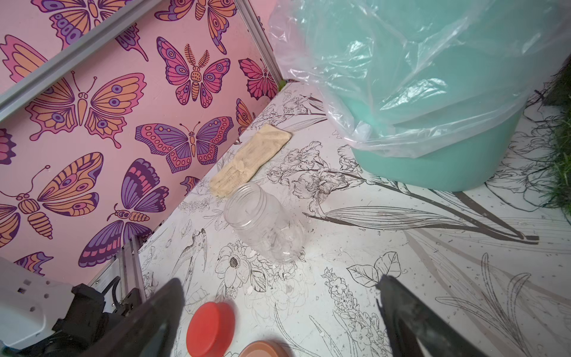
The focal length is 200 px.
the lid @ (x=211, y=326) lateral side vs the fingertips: left
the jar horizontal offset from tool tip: left by 0.020 metres
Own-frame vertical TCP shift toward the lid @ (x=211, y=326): down
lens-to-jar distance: 0.262 metres
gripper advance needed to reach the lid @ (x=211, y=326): 0.107 metres
